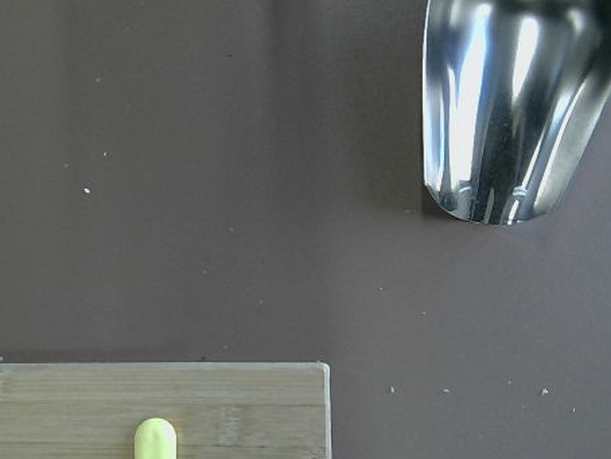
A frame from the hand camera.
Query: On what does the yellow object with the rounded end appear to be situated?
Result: On the wooden board.
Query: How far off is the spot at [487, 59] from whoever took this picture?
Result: Roughly 31.6 cm from the viewpoint.
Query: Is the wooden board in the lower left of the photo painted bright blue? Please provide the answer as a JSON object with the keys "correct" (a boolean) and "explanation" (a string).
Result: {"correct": false, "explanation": "The wooden board is not painted bright blue; it is a light brown, natural wood colour."}
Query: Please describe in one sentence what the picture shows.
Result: The picture shows a dark brownish surface scattered with small pale specks, with a shiny metal scoop at the upper right and the corner of a light wooden board bearing a yellow, round-ended object at the lower left.
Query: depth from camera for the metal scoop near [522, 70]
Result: Depth: 31.6 cm.
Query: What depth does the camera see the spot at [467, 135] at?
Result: The camera is 32.0 cm from the spot at [467, 135].
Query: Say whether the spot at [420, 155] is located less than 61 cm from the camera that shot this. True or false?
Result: True.
